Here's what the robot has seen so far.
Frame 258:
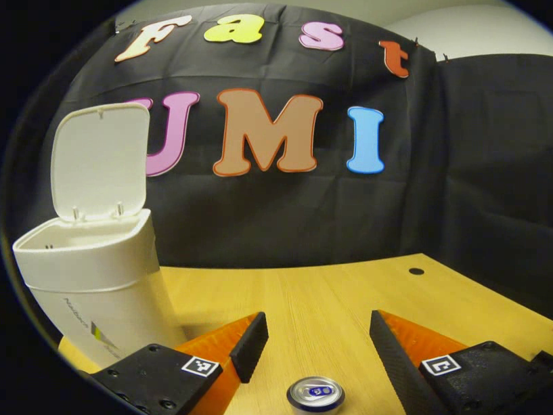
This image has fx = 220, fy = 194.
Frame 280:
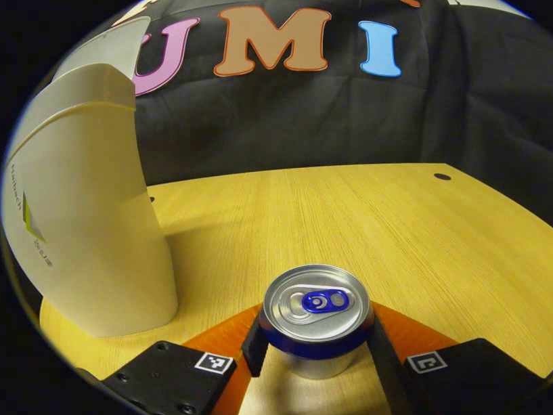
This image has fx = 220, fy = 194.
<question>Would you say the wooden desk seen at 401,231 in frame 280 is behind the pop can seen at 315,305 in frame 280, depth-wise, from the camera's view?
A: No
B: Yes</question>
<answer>B</answer>
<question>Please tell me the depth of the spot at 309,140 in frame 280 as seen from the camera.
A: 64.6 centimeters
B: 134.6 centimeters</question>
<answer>A</answer>
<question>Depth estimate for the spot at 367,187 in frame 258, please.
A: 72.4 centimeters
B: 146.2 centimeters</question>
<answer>A</answer>
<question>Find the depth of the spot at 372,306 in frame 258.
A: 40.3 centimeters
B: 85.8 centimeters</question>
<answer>A</answer>
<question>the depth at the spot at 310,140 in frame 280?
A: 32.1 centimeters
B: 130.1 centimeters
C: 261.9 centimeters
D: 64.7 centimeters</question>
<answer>D</answer>
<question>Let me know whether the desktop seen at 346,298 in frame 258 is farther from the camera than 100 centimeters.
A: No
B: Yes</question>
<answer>A</answer>
